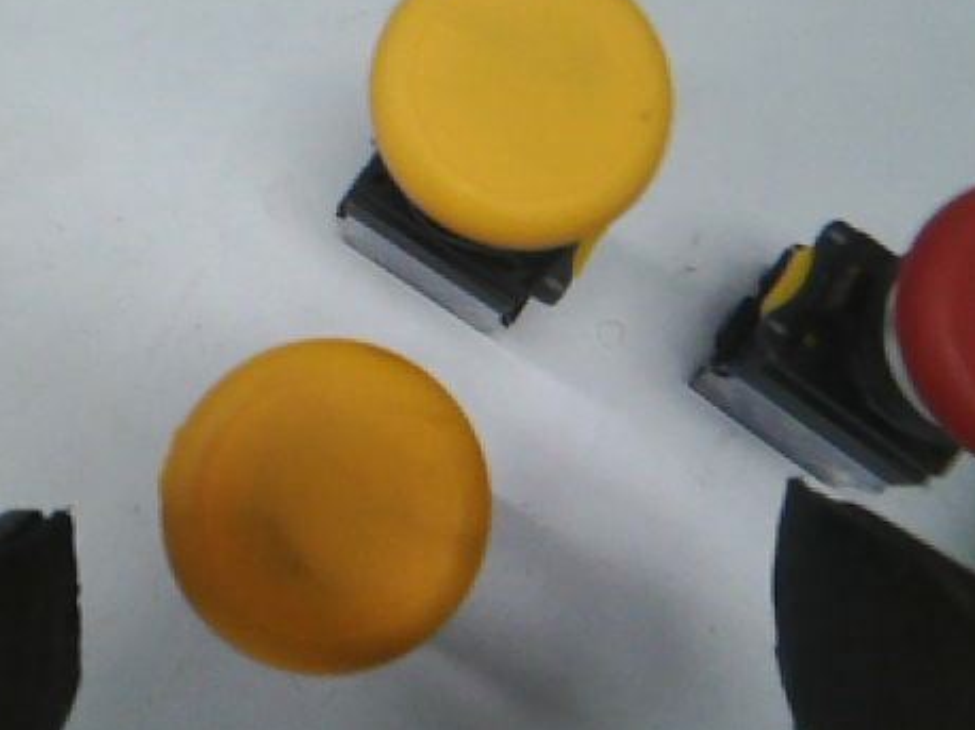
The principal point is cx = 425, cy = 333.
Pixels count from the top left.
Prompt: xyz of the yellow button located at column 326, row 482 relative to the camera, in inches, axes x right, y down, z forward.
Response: (-0.5, 0.7, 4.8)

